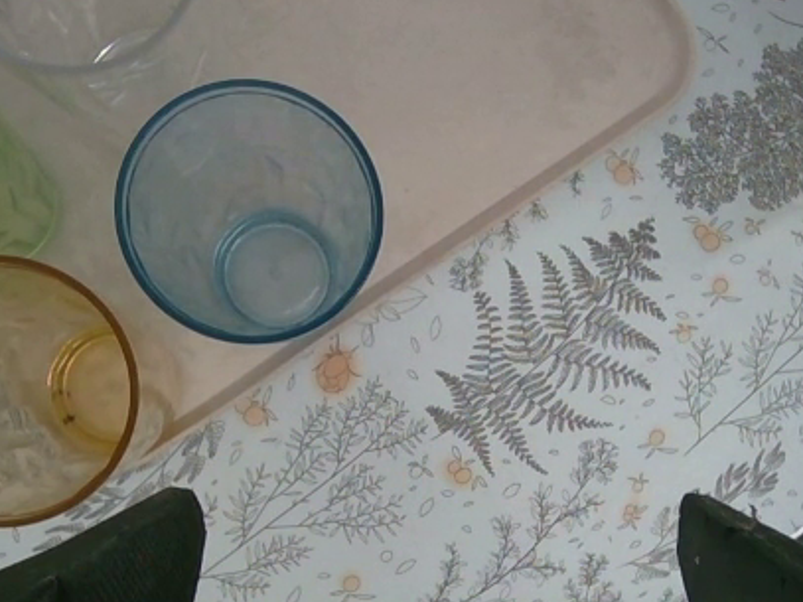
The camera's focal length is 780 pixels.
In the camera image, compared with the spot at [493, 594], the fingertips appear higher.
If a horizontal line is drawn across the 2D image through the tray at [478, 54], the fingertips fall below it.
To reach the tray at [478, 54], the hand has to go right.
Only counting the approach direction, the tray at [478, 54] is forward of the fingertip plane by 310 mm.
